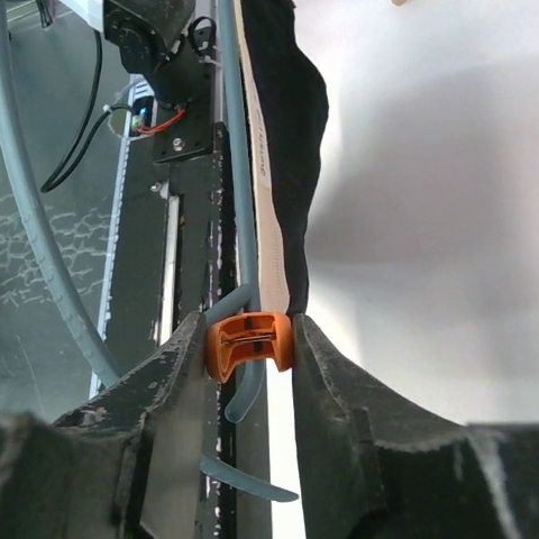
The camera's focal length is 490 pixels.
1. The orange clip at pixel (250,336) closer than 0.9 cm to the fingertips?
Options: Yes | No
No
